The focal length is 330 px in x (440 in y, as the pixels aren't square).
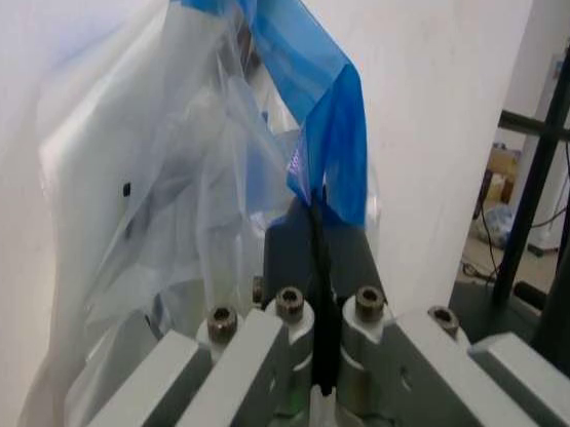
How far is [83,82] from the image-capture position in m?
0.213

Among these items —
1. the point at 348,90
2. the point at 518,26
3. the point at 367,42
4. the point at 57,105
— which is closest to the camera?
the point at 348,90

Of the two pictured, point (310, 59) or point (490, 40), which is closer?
point (310, 59)

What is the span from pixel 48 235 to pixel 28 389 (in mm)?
98

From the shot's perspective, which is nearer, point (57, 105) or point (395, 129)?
point (57, 105)

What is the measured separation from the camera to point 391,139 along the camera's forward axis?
1.358 ft

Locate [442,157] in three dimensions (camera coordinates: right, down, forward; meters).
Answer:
(0.229, -0.061, 0.489)

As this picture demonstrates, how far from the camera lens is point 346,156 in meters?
0.135

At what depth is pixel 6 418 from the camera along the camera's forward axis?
25.1 cm

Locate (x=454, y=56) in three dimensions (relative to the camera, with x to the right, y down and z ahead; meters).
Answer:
(0.223, -0.155, 0.441)

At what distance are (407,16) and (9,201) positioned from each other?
390 millimetres

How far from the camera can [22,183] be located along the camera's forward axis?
21.7cm

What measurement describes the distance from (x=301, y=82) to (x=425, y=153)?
14.81 inches

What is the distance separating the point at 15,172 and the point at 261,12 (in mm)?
187

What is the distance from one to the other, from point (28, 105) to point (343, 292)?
0.224 meters

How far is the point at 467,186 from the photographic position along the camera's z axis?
0.556m

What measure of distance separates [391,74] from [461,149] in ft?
0.662

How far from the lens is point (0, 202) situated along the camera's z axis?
214 mm

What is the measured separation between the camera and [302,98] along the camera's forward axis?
13.6cm

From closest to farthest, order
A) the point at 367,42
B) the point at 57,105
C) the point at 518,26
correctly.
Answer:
1. the point at 57,105
2. the point at 367,42
3. the point at 518,26

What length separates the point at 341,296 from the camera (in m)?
0.095

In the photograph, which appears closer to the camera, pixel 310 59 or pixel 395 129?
pixel 310 59

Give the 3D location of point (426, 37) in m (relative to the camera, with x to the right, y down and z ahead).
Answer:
(0.170, -0.158, 0.401)
